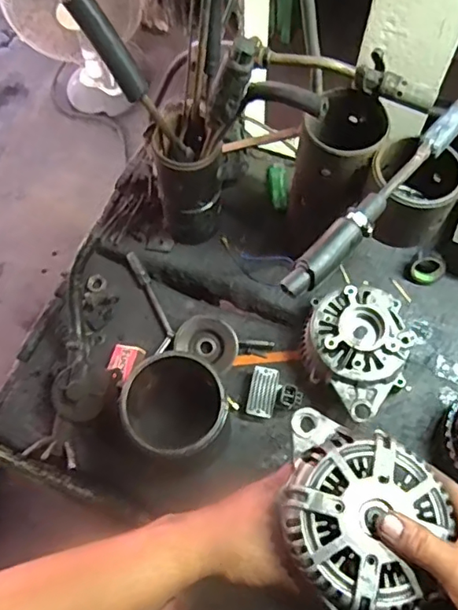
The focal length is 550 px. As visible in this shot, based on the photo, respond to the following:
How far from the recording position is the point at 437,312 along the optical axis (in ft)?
2.342

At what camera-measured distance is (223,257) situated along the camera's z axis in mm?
747

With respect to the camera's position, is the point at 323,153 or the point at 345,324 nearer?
the point at 323,153

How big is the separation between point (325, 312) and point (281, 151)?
28.7 centimetres

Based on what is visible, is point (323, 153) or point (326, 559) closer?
point (326, 559)

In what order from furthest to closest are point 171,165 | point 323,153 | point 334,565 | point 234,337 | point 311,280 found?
1. point 234,337
2. point 171,165
3. point 323,153
4. point 311,280
5. point 334,565

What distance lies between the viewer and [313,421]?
1.600ft

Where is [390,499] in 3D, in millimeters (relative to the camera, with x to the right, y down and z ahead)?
(127, 153, 435)

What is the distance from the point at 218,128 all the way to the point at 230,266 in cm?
22.4

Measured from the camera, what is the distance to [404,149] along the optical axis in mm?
551

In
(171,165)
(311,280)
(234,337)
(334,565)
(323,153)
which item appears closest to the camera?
(334,565)

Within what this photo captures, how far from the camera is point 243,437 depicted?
67.1 centimetres

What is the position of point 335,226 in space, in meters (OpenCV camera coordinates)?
(0.097, -0.071, 0.495)

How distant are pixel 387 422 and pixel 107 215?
0.468 meters

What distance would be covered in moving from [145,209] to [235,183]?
0.142 meters

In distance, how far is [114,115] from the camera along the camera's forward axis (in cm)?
199.0

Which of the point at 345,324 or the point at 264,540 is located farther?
the point at 345,324

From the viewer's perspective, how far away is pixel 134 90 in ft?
1.875

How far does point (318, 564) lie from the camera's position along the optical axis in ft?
1.378

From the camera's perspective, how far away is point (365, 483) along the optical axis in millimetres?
439

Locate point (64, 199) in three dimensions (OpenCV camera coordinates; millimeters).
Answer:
(-574, -371, 1891)

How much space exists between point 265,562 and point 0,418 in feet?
1.263

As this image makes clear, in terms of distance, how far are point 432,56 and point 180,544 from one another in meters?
0.704
